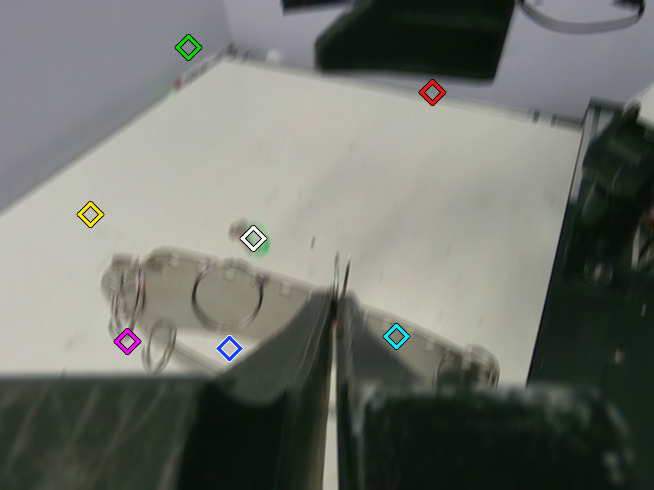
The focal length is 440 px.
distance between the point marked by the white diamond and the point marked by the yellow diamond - 24 cm
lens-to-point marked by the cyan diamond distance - 16 cm
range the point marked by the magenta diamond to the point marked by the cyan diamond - 40 cm
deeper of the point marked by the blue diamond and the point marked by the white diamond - The point marked by the white diamond
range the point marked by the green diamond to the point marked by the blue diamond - 69 cm
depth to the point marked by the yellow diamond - 62 cm
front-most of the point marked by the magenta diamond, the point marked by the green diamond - The point marked by the magenta diamond
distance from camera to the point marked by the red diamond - 80 cm
